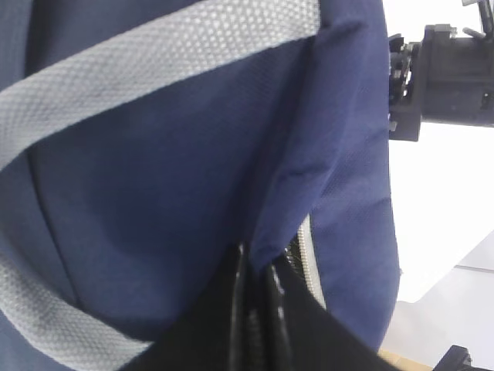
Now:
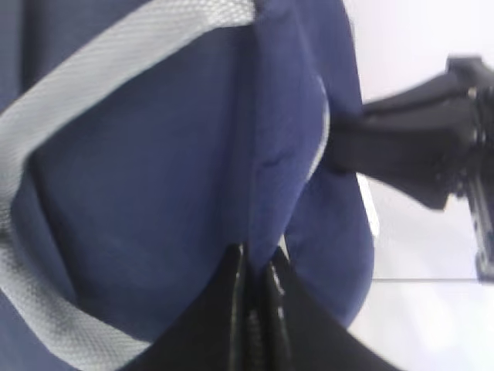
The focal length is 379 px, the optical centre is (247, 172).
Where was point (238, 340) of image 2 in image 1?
on the gripper
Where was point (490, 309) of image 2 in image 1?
out of view
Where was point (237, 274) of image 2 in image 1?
on the gripper
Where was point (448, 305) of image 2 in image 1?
out of view
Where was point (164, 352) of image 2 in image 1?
on the gripper
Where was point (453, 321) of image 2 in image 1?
out of view
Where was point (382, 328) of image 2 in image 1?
[485, 318]
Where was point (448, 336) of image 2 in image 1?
out of view
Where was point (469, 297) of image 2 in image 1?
out of view
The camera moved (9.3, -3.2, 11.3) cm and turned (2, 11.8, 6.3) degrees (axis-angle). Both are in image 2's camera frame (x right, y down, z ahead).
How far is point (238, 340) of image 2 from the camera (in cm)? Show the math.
In image 1: it moves with the camera, so can't triangulate
Depth by eye ≈ 7.3 cm
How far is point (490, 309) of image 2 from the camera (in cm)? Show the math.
In image 1: out of view, so can't triangulate
Depth by eye ≈ 81.8 cm
